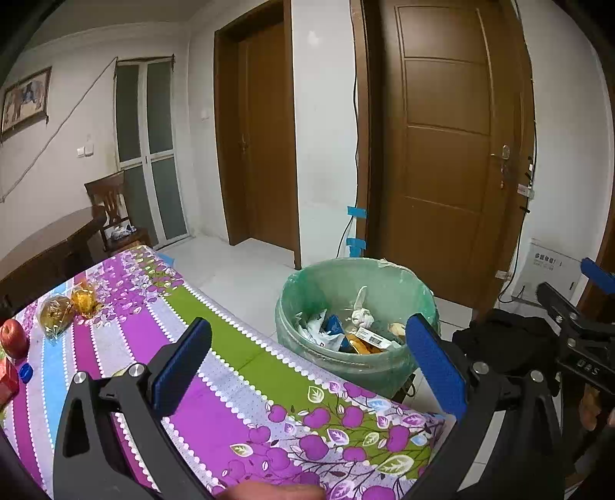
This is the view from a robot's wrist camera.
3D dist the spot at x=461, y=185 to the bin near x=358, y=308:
42.5 inches
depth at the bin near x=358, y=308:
18.5 inches
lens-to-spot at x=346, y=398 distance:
7.4 inches
